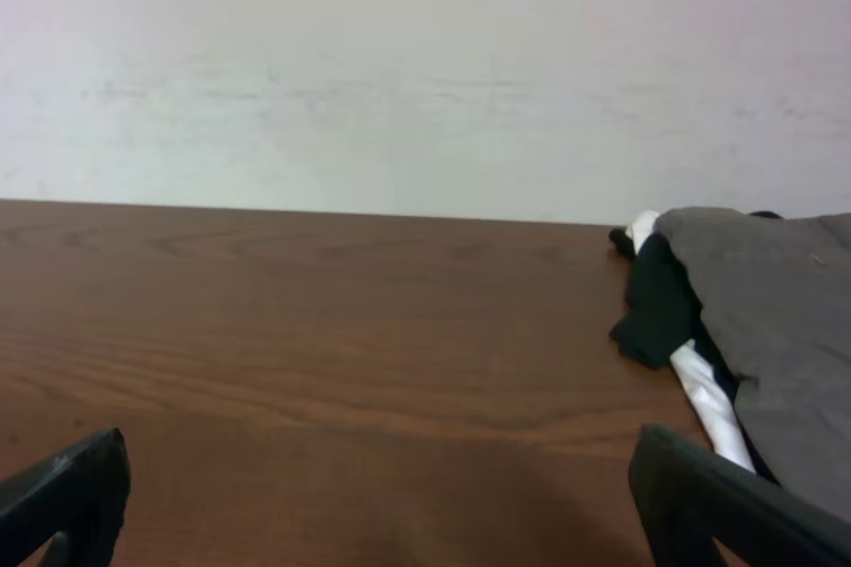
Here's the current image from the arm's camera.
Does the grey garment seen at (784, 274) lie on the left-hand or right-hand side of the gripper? Right
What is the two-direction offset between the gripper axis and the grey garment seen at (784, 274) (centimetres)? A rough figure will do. 31 cm right, 8 cm down
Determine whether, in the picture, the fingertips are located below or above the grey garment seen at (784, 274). Below
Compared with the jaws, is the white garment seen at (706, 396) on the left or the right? Right
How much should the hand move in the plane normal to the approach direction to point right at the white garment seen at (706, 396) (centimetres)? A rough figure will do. 21 cm right, 13 cm down
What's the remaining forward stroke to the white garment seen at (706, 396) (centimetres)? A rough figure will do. 20 cm
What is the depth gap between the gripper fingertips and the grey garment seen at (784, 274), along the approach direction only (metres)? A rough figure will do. 0.28 m
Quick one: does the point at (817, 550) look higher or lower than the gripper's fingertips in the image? Lower
